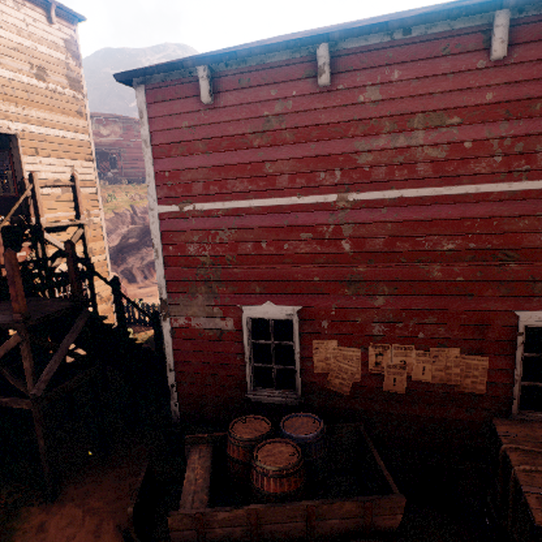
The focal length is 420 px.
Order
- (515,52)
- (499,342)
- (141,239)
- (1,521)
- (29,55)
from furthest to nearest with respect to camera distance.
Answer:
(141,239) > (29,55) > (1,521) > (499,342) > (515,52)

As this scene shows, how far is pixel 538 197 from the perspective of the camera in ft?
18.4

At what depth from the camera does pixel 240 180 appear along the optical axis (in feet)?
21.7

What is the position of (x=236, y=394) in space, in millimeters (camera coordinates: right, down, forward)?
(-631, 2201, 7306)

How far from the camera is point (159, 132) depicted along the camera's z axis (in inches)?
268

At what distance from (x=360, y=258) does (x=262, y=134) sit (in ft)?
7.78

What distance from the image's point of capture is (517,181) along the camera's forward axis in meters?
5.62

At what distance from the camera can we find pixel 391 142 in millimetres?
5935

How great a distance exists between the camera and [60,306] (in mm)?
7469

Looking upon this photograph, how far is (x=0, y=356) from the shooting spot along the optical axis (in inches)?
264

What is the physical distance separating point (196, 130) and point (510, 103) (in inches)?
171

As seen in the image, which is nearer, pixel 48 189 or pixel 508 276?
pixel 508 276

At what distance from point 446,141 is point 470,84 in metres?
0.72

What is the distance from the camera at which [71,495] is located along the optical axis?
7274 millimetres

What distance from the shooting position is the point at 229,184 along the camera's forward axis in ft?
21.8

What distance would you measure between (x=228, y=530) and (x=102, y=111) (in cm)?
8218

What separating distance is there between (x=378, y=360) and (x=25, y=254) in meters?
7.77

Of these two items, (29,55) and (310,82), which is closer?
(310,82)

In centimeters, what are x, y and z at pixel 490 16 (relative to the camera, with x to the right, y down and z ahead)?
(264, -308, 538)

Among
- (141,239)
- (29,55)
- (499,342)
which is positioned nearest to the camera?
(499,342)

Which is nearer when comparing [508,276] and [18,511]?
[508,276]

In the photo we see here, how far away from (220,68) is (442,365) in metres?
5.50

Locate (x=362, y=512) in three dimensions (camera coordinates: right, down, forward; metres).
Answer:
(1.05, 2.80, 4.78)
